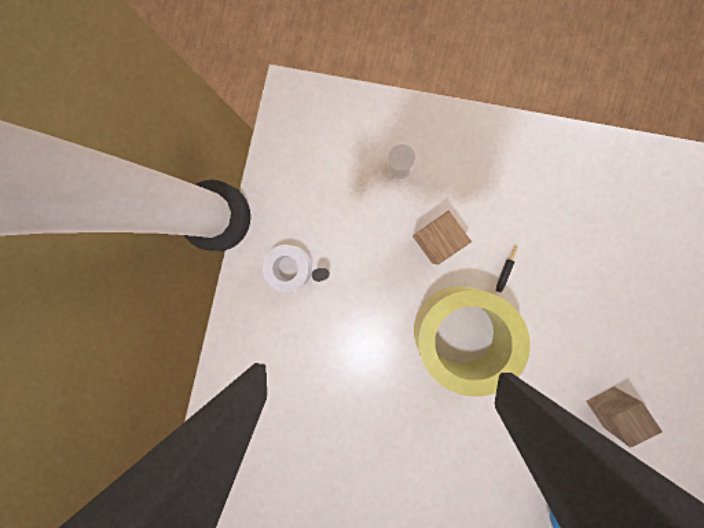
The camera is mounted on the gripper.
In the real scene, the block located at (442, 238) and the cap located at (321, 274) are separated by 13.9 centimeters, point to point.
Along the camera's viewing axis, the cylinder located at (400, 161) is 30.3 centimeters out.
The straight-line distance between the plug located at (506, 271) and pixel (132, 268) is 52.7 centimeters.
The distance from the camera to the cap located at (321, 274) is 31.5 centimeters.
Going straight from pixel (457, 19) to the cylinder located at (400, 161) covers 127.6 centimeters.
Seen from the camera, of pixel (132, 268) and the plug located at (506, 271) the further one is pixel (132, 268).
